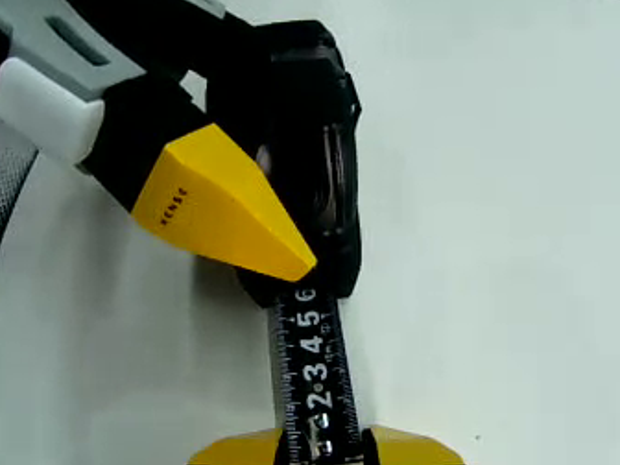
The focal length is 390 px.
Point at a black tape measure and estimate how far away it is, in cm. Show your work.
Position in the image: (314, 392)
Opposite edges: (277, 383), (348, 371)
Apparent size = sqrt((348 - 277)**2 + (383 - 371)**2) = 72 px
True size ~ 2.3 cm
Depth = focal length * true size / apparent size = 390 * 2.3 / 72 = 12.5 cm
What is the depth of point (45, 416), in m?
0.130
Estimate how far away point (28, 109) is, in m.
0.072
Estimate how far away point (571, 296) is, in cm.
14.8
